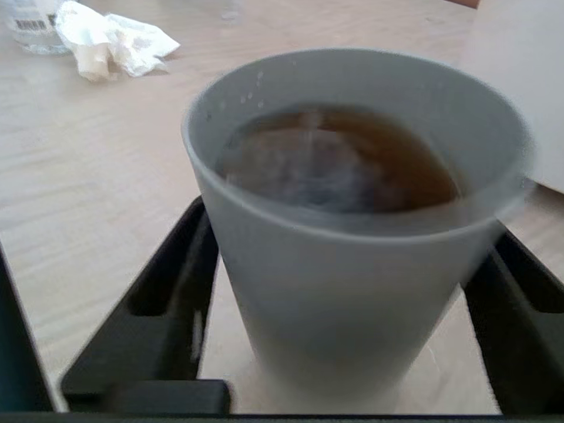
In camera coordinates, the spot at x=157, y=140 has a depth of 281mm.
Taking depth into account, the spot at x=119, y=328 and the spot at x=80, y=305 are 118mm apart.
The real-world distance between the spot at x=415, y=49 and the spot at x=161, y=50 is approximately 296mm.
Relative to the camera, the spot at x=80, y=305 sits at a depth of 176mm.
